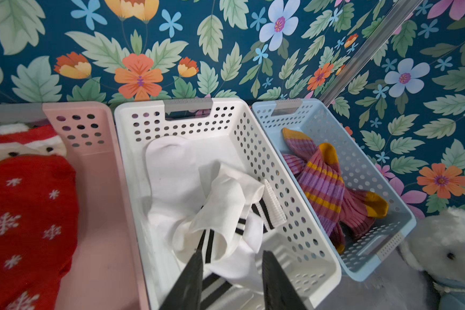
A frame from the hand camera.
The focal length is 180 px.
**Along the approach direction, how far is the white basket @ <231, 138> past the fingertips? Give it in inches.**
11.5

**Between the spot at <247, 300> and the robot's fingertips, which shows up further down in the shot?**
the spot at <247, 300>

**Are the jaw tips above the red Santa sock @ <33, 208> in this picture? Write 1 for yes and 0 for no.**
0

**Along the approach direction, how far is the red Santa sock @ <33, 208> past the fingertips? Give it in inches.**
3.8

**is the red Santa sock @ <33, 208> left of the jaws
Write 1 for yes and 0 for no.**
1

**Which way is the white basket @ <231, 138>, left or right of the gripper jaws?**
left

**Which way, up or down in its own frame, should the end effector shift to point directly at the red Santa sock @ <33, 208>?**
down

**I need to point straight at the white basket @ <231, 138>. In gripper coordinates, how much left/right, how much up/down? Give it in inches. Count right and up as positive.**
-0.4, -1.8

